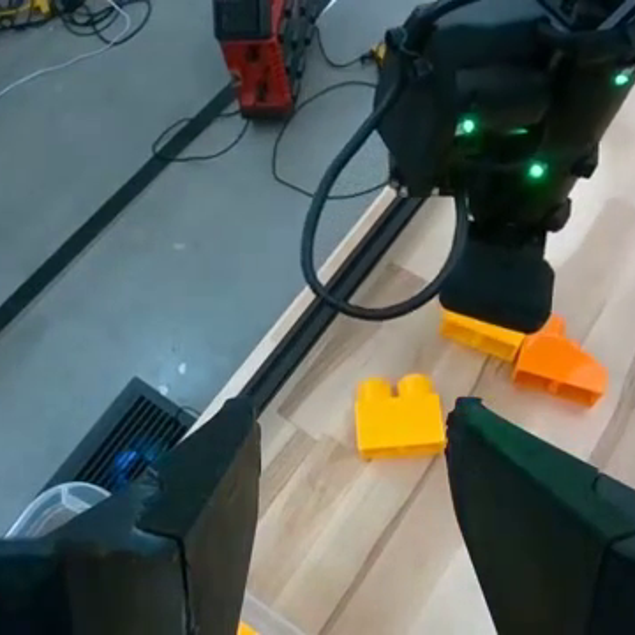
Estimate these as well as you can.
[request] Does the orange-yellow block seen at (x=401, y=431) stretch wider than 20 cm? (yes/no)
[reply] No.
